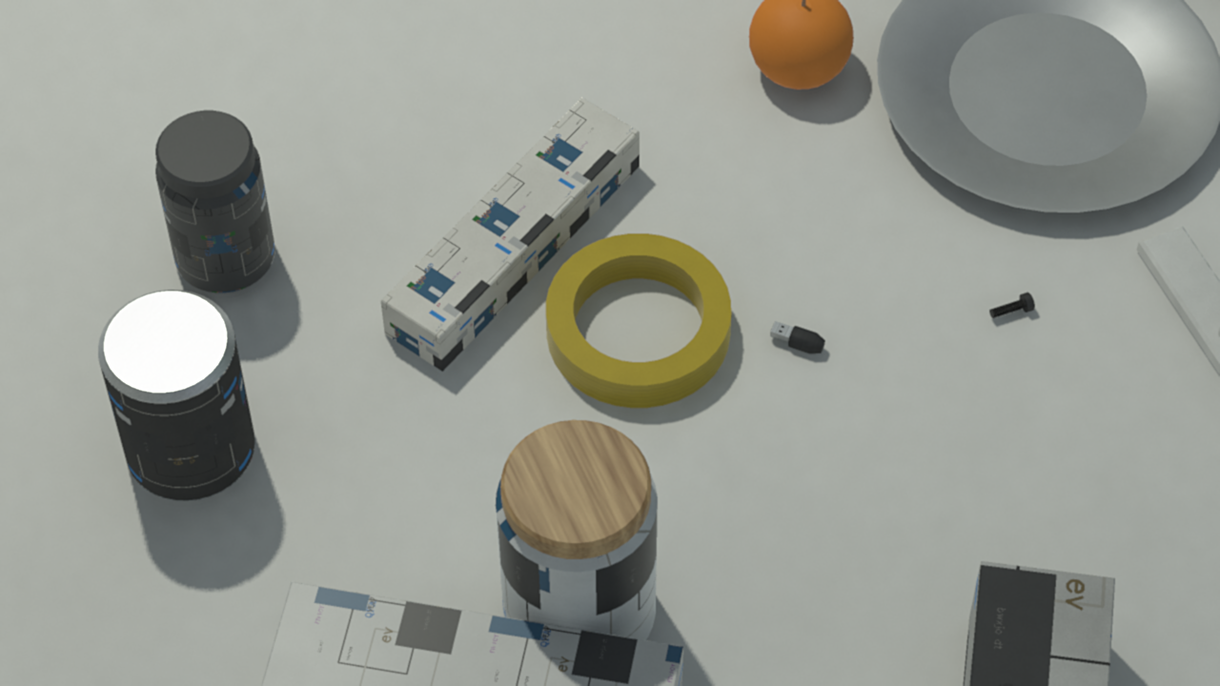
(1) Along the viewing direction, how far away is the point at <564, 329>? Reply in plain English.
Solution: Roughly 1.66 m from the viewpoint.
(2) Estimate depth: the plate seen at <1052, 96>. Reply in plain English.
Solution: The depth is 1.78 m.
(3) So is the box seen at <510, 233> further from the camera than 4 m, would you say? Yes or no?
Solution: no
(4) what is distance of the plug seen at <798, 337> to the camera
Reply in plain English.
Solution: I'd estimate 1.67 m.
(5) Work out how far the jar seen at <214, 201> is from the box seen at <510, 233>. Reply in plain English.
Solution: 0.18 m or so.
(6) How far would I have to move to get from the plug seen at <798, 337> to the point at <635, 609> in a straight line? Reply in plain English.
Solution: approx 0.23 m
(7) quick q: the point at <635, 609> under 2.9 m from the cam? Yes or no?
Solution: yes
